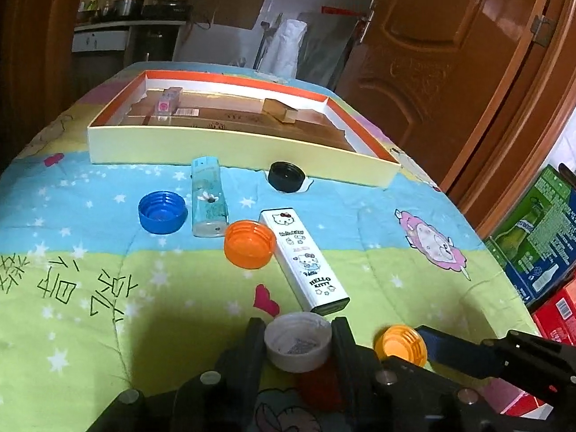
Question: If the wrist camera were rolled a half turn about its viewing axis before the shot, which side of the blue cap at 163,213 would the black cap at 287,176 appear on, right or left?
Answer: Left.

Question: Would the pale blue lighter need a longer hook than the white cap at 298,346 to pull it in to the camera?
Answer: Yes.

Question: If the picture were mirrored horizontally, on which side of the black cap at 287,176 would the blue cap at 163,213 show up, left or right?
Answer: Right.

